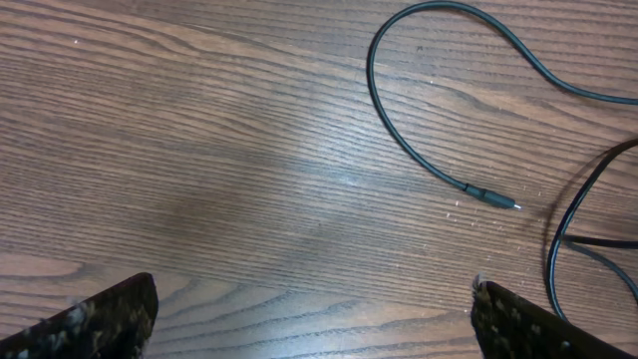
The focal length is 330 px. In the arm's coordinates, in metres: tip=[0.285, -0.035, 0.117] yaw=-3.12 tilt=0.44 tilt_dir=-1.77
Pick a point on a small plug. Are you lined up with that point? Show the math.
Small plug: pixel (485, 195)
Spot straight below the gripper: (298, 224)
Error right in the image: about 0.130 m
Error up in the image: about 0.021 m
Image right, in the arm's axes = (cos(yaw), sin(yaw)) = (cos(-3.12), sin(-3.12)) = (-1.000, -0.022)
Image up, in the arm's axes = (-sin(yaw), cos(yaw)) = (0.022, -1.000)
Move = error right * image right + error up * image up = 0.130 * (-1.000, -0.022) + 0.021 * (0.022, -1.000) = (-0.130, -0.024) m
Target = tip + move = (0.285, -0.035) + (-0.130, -0.024) = (0.155, -0.059) m
Length of the move = sqrt((-0.130)^2 + (-0.024)^2) = 0.132 m
Lined up (within 0.02 m)? 0.132 >= 0.02, so no
